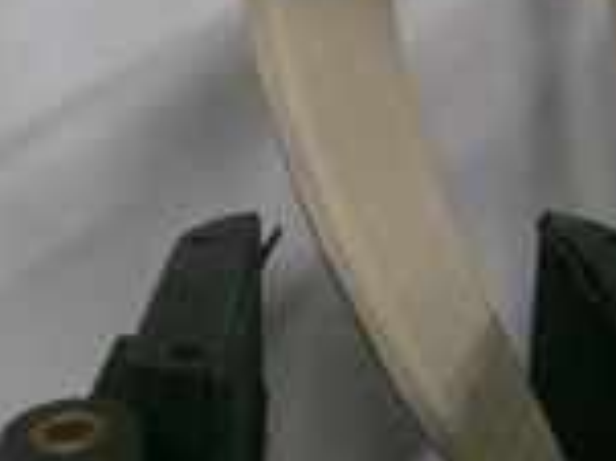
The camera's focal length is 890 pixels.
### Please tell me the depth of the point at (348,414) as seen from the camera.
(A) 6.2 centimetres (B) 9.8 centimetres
B

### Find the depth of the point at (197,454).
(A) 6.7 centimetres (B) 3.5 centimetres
A

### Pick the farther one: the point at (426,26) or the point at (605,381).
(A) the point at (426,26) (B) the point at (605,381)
A

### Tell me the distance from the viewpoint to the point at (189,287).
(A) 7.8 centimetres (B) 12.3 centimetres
A

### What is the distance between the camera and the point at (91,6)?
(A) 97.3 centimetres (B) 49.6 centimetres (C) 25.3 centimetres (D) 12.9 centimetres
D

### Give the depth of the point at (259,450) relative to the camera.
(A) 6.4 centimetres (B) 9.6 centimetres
B

